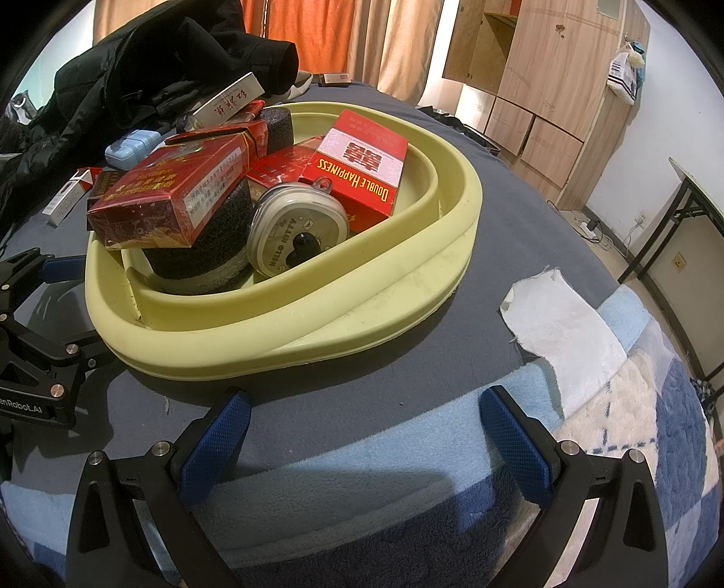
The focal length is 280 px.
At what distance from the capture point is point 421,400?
116mm

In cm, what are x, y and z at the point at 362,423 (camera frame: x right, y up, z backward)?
(-0.1, -4.5, -10.8)

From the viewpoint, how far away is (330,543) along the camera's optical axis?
0.076 meters

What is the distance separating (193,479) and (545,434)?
0.110 m

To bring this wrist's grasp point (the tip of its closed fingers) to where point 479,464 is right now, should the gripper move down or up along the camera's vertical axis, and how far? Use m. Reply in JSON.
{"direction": "down", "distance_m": 0.026}

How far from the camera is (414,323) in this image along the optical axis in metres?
0.106

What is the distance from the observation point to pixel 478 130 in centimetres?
154.0

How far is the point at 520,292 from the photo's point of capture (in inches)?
6.33

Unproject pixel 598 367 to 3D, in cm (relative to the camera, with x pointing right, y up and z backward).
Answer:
(12.9, -3.0, -11.2)

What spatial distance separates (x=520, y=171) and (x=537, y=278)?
66.18 inches

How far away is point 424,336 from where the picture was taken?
137mm

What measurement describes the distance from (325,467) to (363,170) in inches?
5.79

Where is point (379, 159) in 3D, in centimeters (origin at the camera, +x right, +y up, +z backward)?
(1.0, 9.3, -15.4)

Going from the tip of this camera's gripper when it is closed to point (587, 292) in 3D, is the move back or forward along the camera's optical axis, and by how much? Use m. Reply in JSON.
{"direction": "forward", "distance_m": 0.040}

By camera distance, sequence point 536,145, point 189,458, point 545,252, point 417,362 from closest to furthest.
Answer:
point 189,458 → point 417,362 → point 545,252 → point 536,145

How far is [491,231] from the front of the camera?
0.195 metres

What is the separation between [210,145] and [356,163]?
81 mm

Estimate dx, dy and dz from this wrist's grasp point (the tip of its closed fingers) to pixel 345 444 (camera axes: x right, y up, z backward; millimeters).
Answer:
(-8, -16, 27)

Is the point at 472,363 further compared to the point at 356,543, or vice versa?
the point at 472,363

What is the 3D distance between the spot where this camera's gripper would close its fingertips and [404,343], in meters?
0.029

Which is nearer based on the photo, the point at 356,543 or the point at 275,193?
the point at 356,543

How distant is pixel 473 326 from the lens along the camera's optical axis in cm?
14.3

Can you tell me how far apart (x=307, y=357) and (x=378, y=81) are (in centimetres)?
217.5

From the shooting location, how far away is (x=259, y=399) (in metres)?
0.111

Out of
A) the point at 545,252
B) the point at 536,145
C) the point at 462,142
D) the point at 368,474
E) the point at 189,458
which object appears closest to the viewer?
the point at 189,458

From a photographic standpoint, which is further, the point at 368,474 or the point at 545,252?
the point at 545,252

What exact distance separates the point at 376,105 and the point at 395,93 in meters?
1.753
